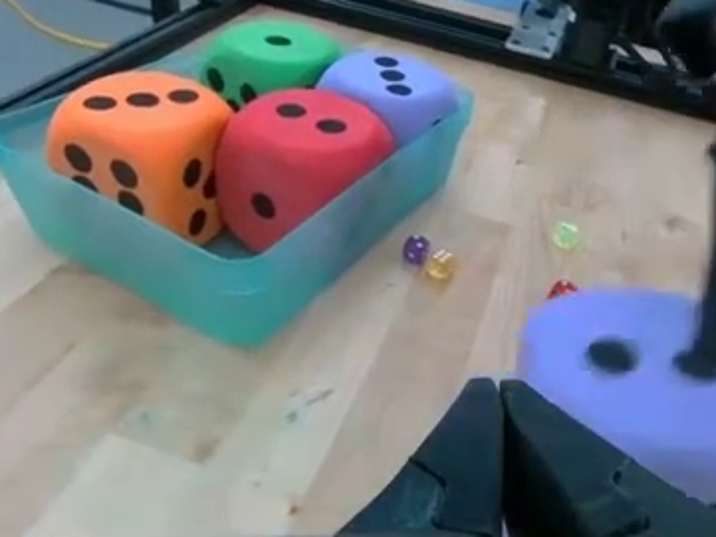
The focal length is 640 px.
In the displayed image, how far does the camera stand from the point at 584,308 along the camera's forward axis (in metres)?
0.222

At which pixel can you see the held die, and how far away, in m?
[661,393], 0.189 m

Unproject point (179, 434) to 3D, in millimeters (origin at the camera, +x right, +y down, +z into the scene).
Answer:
(-81, 77, 304)

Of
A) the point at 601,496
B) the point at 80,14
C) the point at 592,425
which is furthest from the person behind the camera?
the point at 80,14

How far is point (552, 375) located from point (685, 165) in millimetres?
432

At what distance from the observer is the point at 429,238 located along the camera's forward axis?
43.0cm

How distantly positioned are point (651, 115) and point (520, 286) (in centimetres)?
33.1

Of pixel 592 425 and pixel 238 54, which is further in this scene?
pixel 238 54

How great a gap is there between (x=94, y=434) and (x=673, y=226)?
0.408 metres

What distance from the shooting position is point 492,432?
0.082 meters

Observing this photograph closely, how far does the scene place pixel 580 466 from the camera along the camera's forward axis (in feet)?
0.231

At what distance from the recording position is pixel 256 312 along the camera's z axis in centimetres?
32.4

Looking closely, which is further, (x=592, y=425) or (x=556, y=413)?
(x=592, y=425)

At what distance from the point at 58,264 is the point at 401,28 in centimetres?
45.4

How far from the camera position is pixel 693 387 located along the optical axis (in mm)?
191

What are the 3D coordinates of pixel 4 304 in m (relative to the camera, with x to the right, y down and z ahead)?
(-0.183, 0.019, 0.360)

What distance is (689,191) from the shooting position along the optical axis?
1.674 feet

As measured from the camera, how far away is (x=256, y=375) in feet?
1.092
